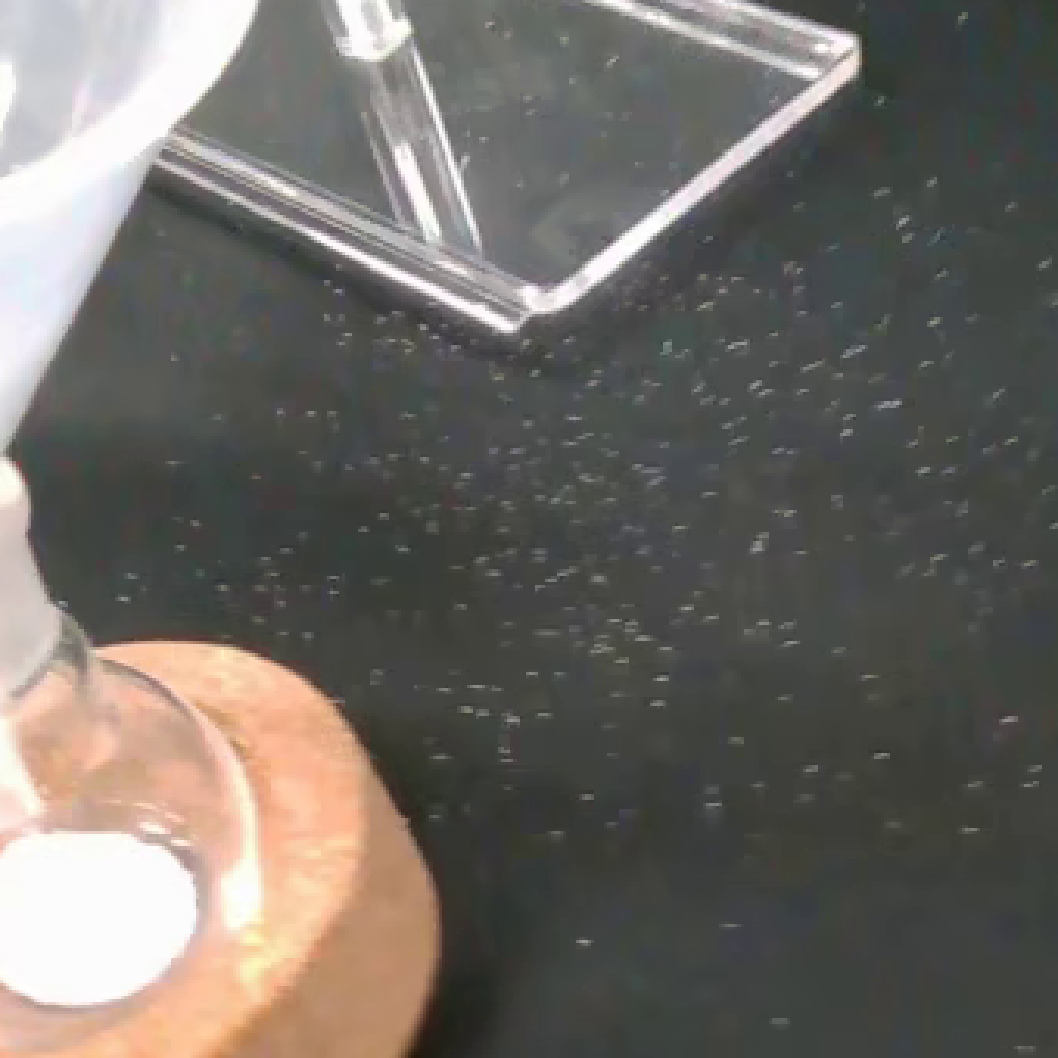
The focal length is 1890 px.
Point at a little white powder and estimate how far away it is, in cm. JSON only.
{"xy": [73, 919], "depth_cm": 22.8}
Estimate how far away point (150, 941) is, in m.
0.230
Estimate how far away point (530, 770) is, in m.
0.281
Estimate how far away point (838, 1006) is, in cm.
24.7
